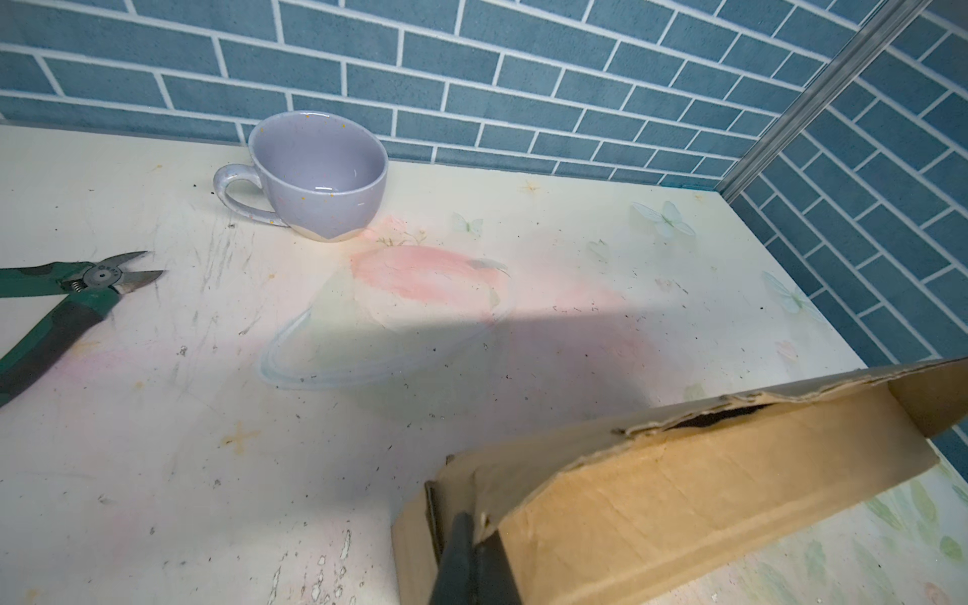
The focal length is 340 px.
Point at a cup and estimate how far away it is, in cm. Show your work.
Location: (320, 160)
Edge pixels: (285, 225), (322, 112)
Size in pixels = sqrt((322 - 285)^2 + (225 - 112)^2) = 119 px
Real size: about 11.8 cm
Distance = focal length * real size / size in pixels = 340 * 11.8 / 119 = 33.7 cm
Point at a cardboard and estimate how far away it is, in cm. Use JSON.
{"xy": [758, 465], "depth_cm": 14.5}
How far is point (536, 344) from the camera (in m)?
0.368
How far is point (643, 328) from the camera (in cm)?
42.6
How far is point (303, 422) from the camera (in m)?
0.267
